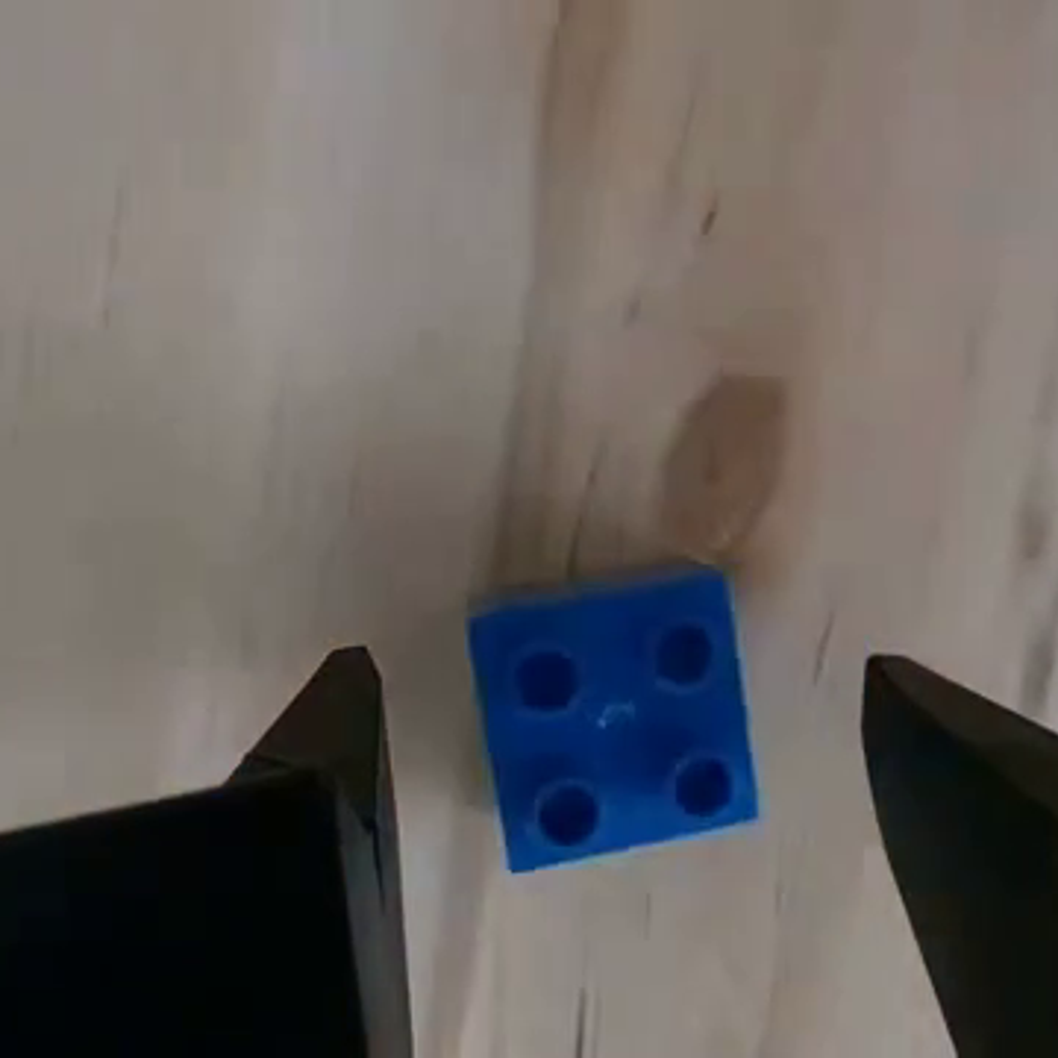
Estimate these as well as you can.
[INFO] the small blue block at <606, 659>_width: 3.1 centimetres
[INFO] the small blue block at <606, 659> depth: 11.2 centimetres
